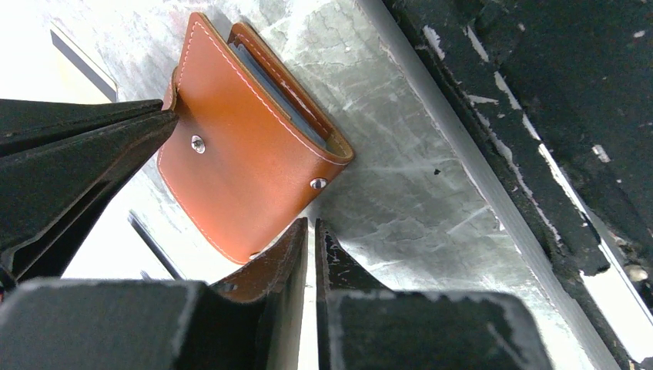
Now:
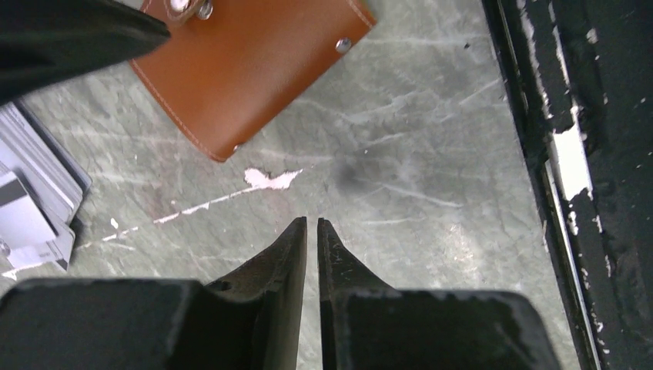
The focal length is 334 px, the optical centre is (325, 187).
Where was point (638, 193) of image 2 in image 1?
out of view
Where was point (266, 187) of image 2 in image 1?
hidden
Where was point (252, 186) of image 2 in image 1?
hidden
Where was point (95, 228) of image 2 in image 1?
hidden
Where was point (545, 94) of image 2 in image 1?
[553, 226]
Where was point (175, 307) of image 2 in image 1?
on the gripper
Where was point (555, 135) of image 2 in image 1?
[585, 277]
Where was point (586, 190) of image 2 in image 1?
out of view
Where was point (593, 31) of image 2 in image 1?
[600, 147]
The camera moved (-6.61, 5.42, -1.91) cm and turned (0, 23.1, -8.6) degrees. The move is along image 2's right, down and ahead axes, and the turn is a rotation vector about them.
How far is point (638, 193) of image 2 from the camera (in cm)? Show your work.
Match in image 1: out of view, so can't triangulate
Depth by eye ~ 13.1 cm
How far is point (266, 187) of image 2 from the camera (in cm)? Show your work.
Match in image 1: hidden, so can't triangulate
Depth by eye ~ 18.6 cm
